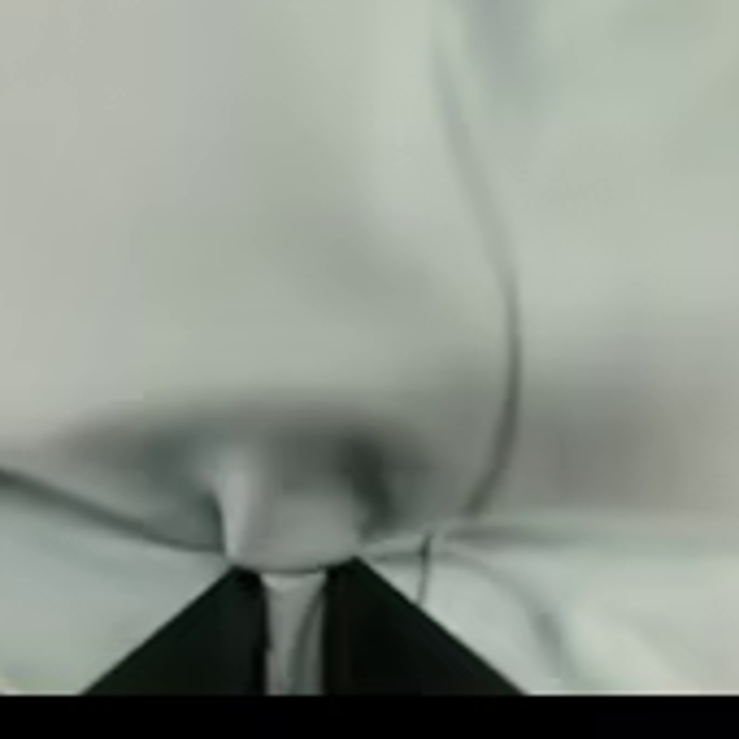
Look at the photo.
The distance from the camera to the spot at x=97, y=228 comes out to 0.209 meters.
From the lens, the spot at x=510, y=45 is about 0.202 meters away.
Looking through the camera, the spot at x=267, y=276 is about 0.212 meters away.
The camera is separated from the spot at x=215, y=593 by 0.166 meters.
